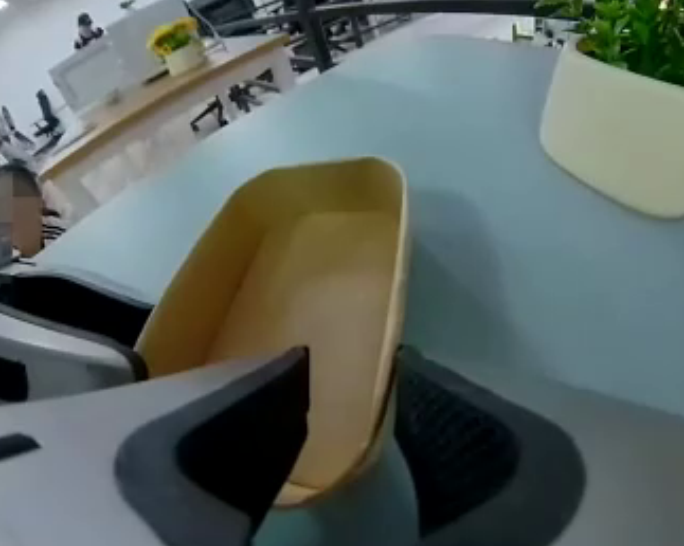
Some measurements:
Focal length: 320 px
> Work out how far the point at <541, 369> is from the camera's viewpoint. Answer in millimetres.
About 125 mm from the camera.
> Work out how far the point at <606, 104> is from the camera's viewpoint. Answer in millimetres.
About 122 mm from the camera.
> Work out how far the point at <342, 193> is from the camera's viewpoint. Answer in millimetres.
About 180 mm from the camera.
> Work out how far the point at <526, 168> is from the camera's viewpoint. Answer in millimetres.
About 189 mm from the camera.
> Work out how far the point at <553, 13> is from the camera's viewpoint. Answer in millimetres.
About 139 mm from the camera.
